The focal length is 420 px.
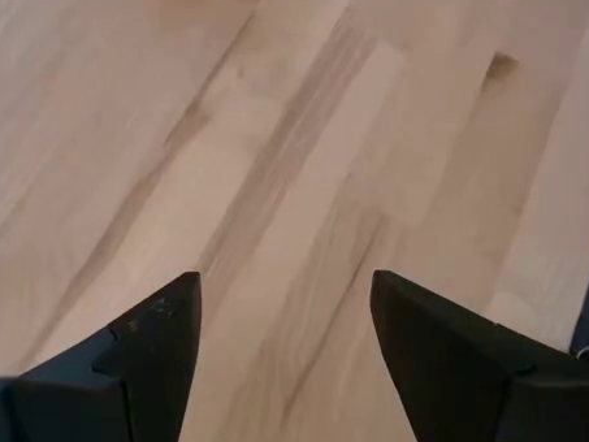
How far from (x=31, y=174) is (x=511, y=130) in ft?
0.87

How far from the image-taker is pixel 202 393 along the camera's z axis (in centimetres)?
18.6

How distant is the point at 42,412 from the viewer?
37 mm

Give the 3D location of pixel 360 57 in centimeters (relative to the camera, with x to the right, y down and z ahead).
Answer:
(3.8, -9.6, 25.4)

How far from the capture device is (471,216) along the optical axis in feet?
0.77

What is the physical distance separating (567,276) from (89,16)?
0.30 m

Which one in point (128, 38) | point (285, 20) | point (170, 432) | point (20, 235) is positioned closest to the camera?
point (170, 432)

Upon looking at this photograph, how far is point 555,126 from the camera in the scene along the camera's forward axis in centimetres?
26.2

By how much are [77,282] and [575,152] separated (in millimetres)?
281

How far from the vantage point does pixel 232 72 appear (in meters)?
0.24

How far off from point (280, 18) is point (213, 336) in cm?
18.7

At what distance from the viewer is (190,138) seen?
22.1 cm

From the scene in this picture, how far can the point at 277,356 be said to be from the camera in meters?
0.20

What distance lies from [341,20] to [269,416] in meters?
0.23

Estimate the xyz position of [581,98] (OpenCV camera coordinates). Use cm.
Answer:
(17.2, -7.4, 27.1)

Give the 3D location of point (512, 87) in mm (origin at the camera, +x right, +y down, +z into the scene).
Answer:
(129, -80, 265)

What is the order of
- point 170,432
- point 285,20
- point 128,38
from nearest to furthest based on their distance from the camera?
1. point 170,432
2. point 128,38
3. point 285,20

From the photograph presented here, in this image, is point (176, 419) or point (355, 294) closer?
point (176, 419)

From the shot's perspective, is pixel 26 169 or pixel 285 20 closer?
pixel 26 169

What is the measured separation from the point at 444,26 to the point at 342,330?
0.20 metres

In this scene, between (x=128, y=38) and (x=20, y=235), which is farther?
(x=128, y=38)

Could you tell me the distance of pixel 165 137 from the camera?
21.9 centimetres

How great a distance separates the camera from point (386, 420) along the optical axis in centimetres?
19.7
